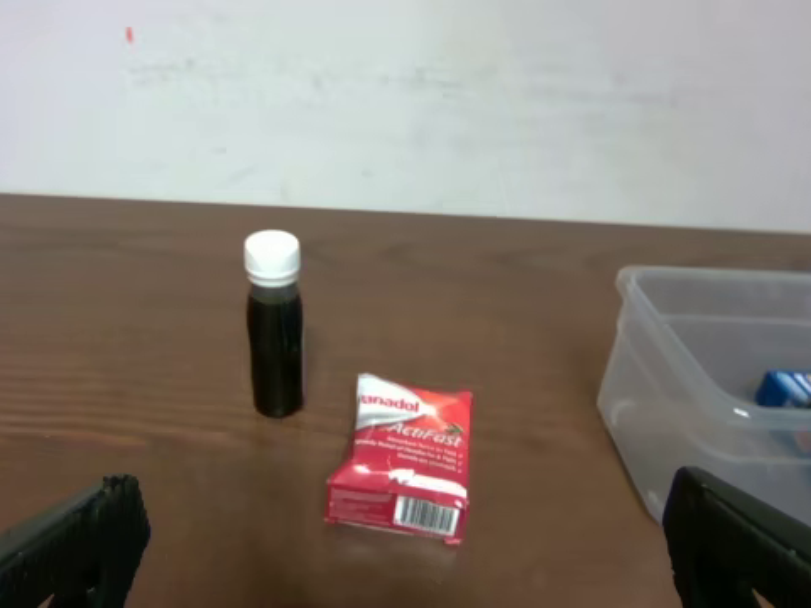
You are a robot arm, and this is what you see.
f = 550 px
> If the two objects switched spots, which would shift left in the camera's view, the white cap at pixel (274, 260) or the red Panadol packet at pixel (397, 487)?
The red Panadol packet
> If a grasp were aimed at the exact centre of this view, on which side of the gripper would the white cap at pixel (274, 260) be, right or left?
Left
